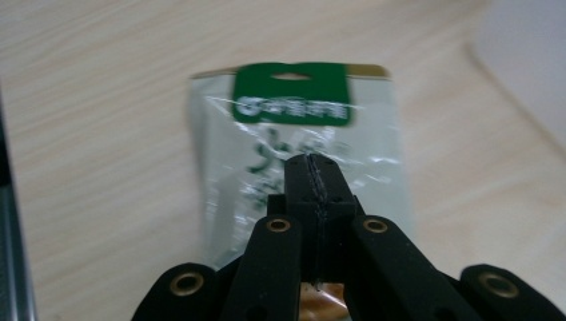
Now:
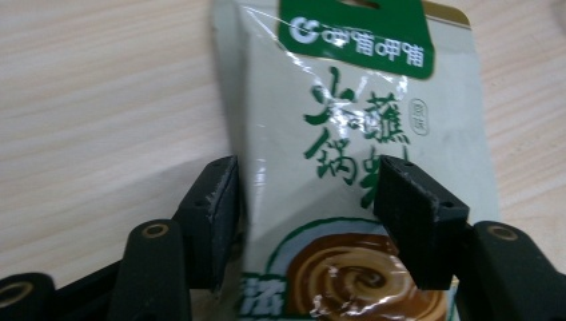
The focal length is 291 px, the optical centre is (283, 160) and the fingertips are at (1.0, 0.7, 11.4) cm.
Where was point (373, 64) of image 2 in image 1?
[304, 122]
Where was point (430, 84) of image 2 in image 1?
[353, 130]
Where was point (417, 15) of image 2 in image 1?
[339, 78]
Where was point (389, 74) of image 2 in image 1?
[317, 127]
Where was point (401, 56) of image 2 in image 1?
[326, 113]
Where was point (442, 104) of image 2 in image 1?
[363, 144]
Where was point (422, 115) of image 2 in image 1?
[345, 157]
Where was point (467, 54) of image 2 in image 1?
[385, 101]
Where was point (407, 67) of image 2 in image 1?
[332, 120]
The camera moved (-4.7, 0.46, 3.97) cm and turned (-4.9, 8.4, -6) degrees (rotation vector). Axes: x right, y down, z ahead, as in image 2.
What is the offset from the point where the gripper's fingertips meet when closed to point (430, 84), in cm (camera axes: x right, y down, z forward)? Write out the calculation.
In image 1: (353, 130)
Lens distortion: small
Corrected for the turn = (353, 130) rotated by (4.9, -8.4, 6) degrees = (314, 111)
Disparity in x = 314 - 430 = -116 px
Pixels from centre = 314 - 283 = 31 px
Depth = (focal length * move right - pixels from centre * move ahead) / disparity = (291 * (-4.7) - 31 * 3.97) / (-116) = (-1367.7 - 123.07) / (-116) = -1490.77 / (-116) = 12.9 cm
Right of the camera = (x - centre x) * depth / focal length = (430 - 283) * 12.9 / 291 = 6.5 cm
Down from the camera = (y - centre y) * depth / focal length = (84 - 160) * 12.9 / 291 = -3.4 cm
Offset = (right, down, depth) - fingertips = (6.5, -3.4, 12.9) - (1.0, 0.7, 11.4) = (5.5, -4.1, 1.5) cm
Would the fingertips close on that exact spot? no
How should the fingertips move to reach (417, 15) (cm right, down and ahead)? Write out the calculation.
In image 1: (339, 78)
Lens distortion: small
Corrected for the turn = (339, 78) rotated by (4.9, -8.4, 6) degrees = (306, 57)
Disparity in x = 306 - 417 = -111 px
Pixels from centre = 306 - 283 = 23 px
Depth = (focal length * move right - pixels from centre * move ahead) / disparity = (291 * (-4.7) - 23 * 3.97) / (-111) = (-1367.7 - 91.31) / (-111) = -1459.01 / (-111) = 13.1 cm
Right of the camera = (x - centre x) * depth / focal length = (417 - 283) * 13.1 / 291 = 6.0 cm
Down from the camera = (y - centre y) * depth / focal length = (15 - 160) * 13.1 / 291 = -6.5 cm
Offset = (right, down, depth) - fingertips = (6.0, -6.5, 13.1) - (1.0, 0.7, 11.4) = (5.0, -7.2, 1.7) cm
Would the fingertips close on that exact spot? no
